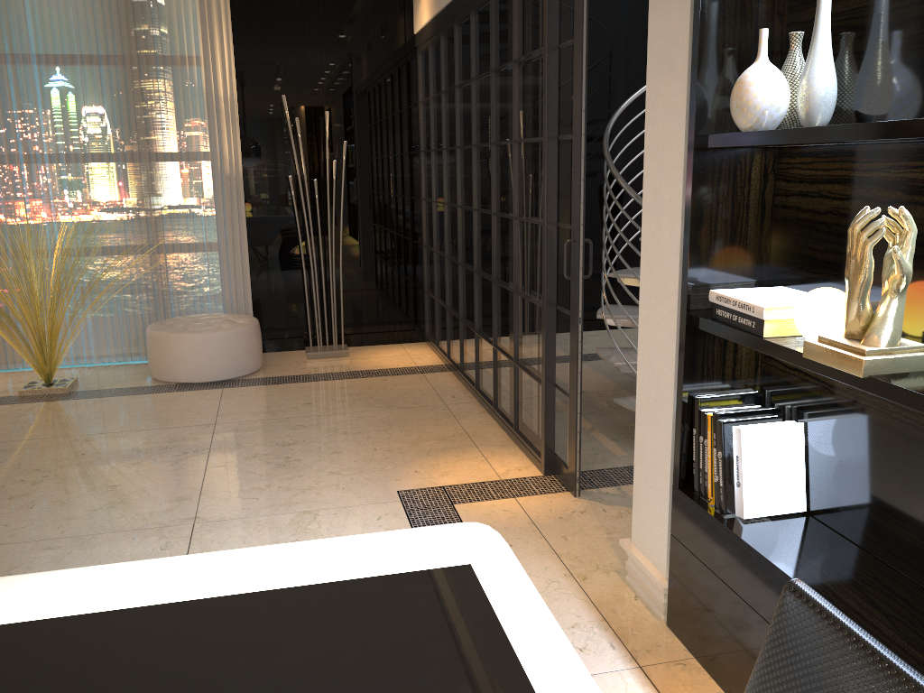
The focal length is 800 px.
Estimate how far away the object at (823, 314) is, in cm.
174.8
